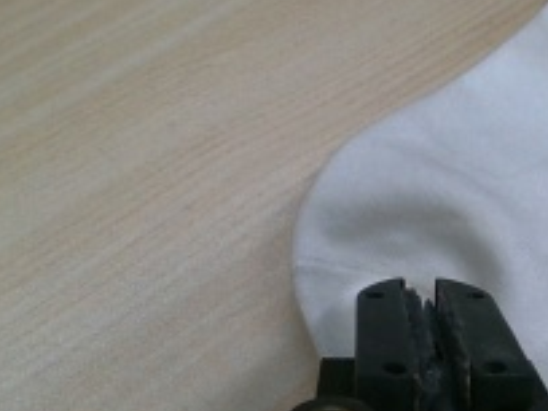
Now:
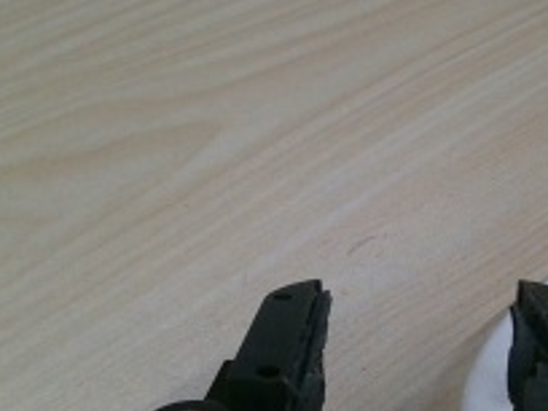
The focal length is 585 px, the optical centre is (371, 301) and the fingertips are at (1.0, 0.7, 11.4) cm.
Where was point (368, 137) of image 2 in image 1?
out of view
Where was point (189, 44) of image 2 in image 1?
out of view
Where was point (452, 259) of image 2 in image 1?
[301, 89]
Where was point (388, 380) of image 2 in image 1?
[216, 218]
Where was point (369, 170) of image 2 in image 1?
out of view
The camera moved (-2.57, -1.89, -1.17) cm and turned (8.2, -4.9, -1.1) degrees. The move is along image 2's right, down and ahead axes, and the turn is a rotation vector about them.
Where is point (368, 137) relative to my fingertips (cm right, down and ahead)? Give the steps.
Same point in image 1: out of view, so can't triangulate
Depth ≈ 17.8 cm
Right of the camera = (x - centre x) × depth / focal length = (368 - 371) × 17.8 / 585 = -0.1 cm
Down from the camera = (y - centre y) × depth / focal length = (137 - 301) × 17.8 / 585 = -5.0 cm
From the fingertips = (right, down, depth) - fingertips = (-0.1, -5.0, 17.8) - (1.0, 0.7, 11.4) = (-1.1, -5.7, 6.4) cm
Between the fingers? no
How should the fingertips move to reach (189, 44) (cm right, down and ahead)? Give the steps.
Same point in image 1: out of view, so can't triangulate
Depth ≈ 19.2 cm
Right of the camera = (x - centre x) × depth / focal length = (189 - 371) × 19.2 / 585 = -6.0 cm
Down from the camera = (y - centre y) × depth / focal length = (44 - 301) × 19.2 / 585 = -8.4 cm
From the fingertips = (right, down, depth) - fingertips = (-6.0, -8.4, 19.2) - (1.0, 0.7, 11.4) = (-7.0, -9.1, 7.8) cm
Between the fingers? no
